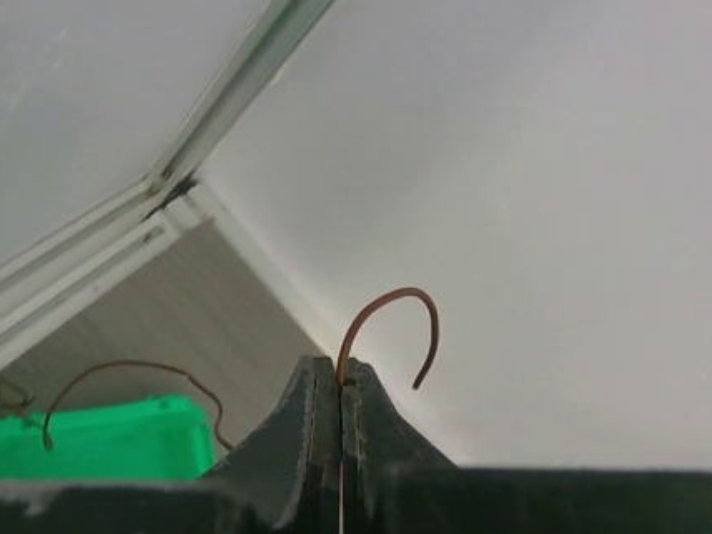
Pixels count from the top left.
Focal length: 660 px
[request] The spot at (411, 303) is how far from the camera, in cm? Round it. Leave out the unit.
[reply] 61
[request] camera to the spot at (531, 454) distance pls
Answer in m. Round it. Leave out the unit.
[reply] 0.63
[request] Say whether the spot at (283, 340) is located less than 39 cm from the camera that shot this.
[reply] no
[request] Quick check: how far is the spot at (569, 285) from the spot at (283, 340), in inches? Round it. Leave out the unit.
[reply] 10
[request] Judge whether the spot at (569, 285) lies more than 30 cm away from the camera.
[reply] yes
